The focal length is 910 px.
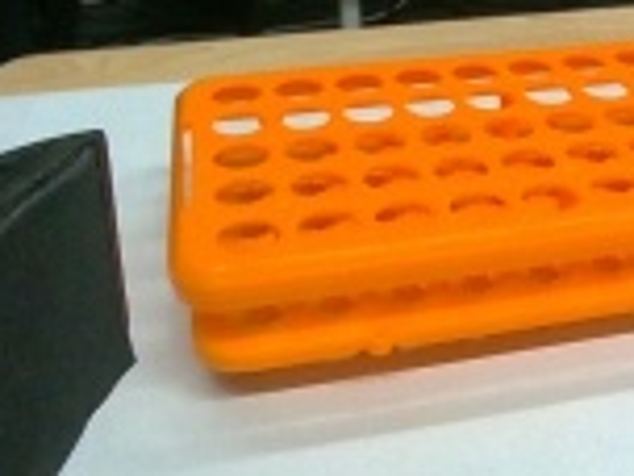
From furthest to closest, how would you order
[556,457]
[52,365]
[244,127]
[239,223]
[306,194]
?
[244,127], [306,194], [239,223], [556,457], [52,365]

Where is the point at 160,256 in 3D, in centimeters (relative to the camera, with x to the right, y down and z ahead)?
(-5.4, 0.6, 34.0)

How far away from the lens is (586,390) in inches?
10.60

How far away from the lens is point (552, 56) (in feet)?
1.151

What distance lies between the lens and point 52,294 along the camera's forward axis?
3.17 inches

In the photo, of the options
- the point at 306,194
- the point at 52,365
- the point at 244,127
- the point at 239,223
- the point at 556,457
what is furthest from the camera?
the point at 244,127

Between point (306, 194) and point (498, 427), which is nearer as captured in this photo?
point (498, 427)

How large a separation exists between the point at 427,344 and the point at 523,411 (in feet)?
0.113

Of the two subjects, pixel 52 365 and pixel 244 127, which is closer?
pixel 52 365

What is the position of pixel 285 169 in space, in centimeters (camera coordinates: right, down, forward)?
(-0.9, -2.2, 29.5)

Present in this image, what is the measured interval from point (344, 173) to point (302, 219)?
27 millimetres

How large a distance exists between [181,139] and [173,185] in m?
0.028

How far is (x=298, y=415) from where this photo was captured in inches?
10.70

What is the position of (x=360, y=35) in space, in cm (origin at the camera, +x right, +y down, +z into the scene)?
(2.7, -12.3, 54.4)

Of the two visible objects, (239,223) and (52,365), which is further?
(239,223)

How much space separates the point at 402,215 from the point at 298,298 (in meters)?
0.042

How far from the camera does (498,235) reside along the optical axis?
26.1 cm

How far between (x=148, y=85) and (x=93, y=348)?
0.428 m

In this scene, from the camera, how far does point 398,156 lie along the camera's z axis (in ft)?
0.973

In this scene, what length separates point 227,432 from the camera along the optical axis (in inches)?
10.61

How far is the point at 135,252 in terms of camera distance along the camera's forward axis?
34.3cm

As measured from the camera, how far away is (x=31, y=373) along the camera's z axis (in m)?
0.079
